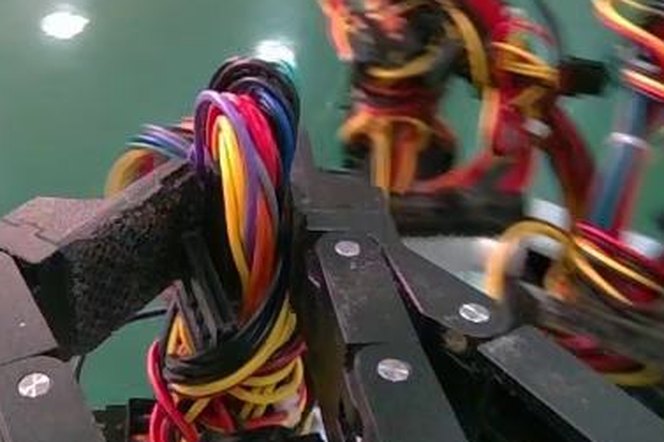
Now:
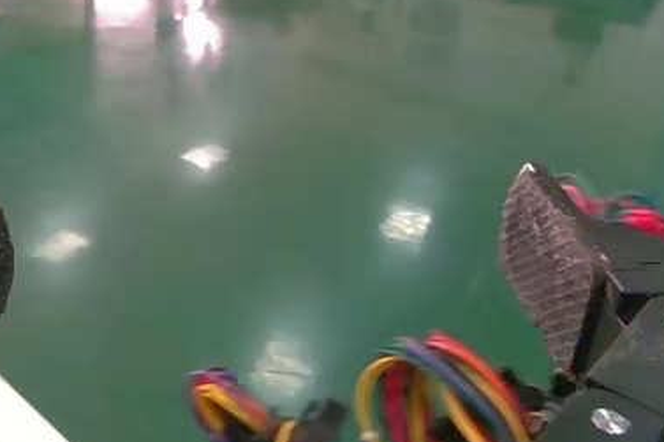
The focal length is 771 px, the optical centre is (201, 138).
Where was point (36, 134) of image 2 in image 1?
out of view
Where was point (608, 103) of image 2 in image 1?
out of view
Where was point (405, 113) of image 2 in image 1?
out of view
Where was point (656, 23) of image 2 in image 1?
out of view
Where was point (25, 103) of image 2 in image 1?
out of view
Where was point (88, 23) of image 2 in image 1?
out of view
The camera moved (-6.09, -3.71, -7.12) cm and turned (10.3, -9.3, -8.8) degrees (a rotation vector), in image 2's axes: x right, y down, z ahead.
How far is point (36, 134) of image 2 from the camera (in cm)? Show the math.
Same point in image 1: out of view, so can't triangulate
Estimated depth ≈ 276.7 cm
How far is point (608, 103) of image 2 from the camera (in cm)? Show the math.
Same point in image 1: out of view, so can't triangulate
Estimated depth ≈ 321.2 cm
